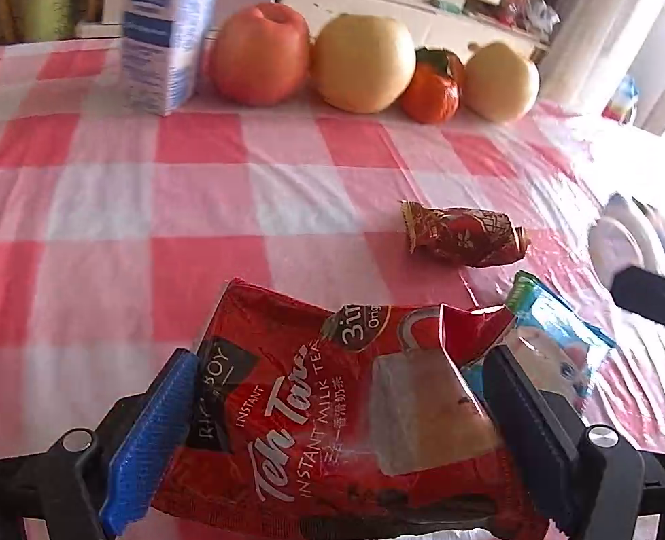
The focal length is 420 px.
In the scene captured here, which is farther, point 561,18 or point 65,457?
point 561,18

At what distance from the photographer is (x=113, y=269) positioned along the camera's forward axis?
0.17m

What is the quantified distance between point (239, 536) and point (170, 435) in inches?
2.42

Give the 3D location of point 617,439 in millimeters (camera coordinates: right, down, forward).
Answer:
(56, 35, 64)

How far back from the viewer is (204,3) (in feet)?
0.68

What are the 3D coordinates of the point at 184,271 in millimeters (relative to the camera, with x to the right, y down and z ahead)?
(-67, 1, 181)

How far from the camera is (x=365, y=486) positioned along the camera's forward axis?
0.280ft

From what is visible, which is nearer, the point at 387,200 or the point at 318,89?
the point at 387,200

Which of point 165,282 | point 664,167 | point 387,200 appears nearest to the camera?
point 165,282

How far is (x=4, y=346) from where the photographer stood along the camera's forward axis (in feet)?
0.43

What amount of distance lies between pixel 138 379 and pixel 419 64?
304 millimetres

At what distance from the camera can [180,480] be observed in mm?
93

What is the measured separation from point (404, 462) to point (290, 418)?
1.17 inches

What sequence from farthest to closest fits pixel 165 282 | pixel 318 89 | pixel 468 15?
pixel 468 15 → pixel 318 89 → pixel 165 282

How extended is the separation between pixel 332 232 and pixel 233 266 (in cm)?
5.8

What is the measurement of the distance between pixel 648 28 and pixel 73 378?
216.1 cm

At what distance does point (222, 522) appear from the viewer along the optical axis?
90 mm

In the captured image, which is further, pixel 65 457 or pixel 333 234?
pixel 333 234

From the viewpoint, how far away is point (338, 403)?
0.10 meters

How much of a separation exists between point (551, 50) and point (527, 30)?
0.17 m

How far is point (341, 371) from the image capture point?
105 millimetres

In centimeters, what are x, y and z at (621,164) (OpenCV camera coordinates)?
(37.6, -13.2, 43.8)

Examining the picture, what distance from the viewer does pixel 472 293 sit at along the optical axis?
221 millimetres
